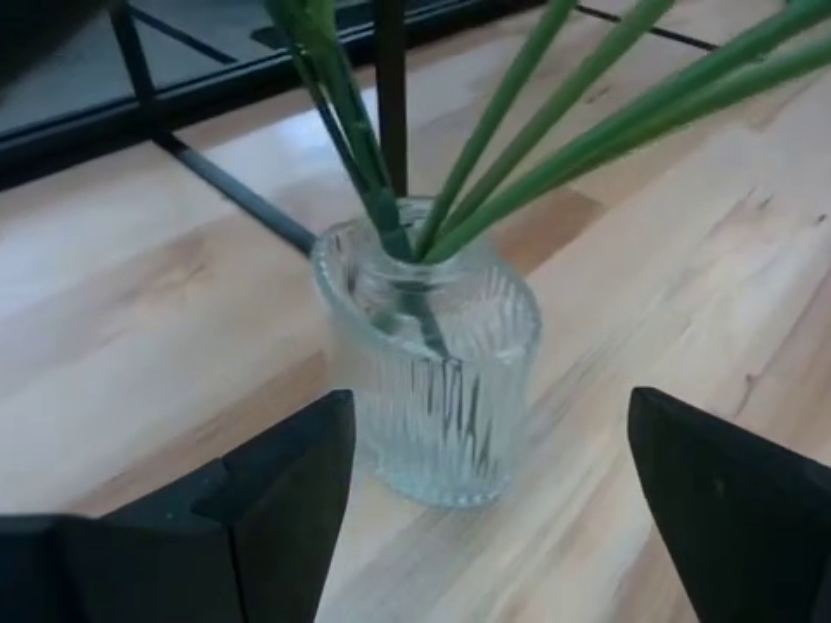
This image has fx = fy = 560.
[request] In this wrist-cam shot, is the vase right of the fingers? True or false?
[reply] False
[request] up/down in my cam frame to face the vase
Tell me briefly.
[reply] For pointing at the vase, the required shift in the wrist image is up.
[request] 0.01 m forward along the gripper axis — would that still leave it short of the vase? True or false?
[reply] True
